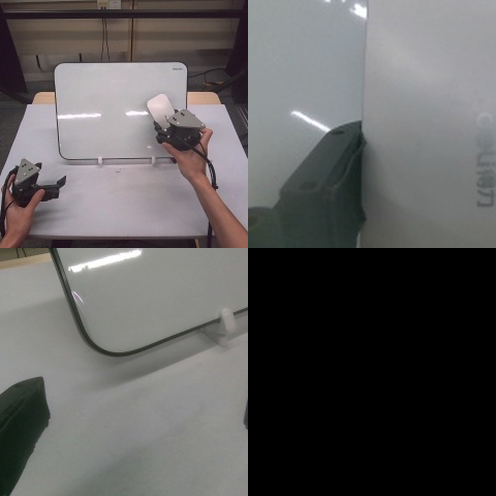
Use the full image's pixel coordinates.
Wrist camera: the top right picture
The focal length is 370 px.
How far does pixel x=450, y=171 lie from the point of view of this shot? Measure in centimeters. Reply in plain English.
Relative to the camera, pixel x=450, y=171 sits at a depth of 8.7 cm.
Distance of the white eraser at x=481, y=131 from the lens? Measure in centimeters. Reply in plain English.
The distance from the camera to the white eraser at x=481, y=131 comes out to 8.6 cm.
Pixel x=459, y=52 is how far from the camera? Measure in centimeters. Reply in plain English.
From the viewpoint of this photo, pixel x=459, y=52 is 8.9 cm away.
Please verify whether the lens is less than 6.9 cm from pixel x=464, y=74. Return a boolean.
False
Work out which of pixel x=414, y=207 and pixel x=324, y=14 is closer to the camera. Reply in plain English.
Comparing pixel x=414, y=207 and pixel x=324, y=14, the smaller distance from the camera belongs to pixel x=414, y=207.
Does pixel x=389, y=164 lie beyond 4 cm of the camera? Return a boolean.
True
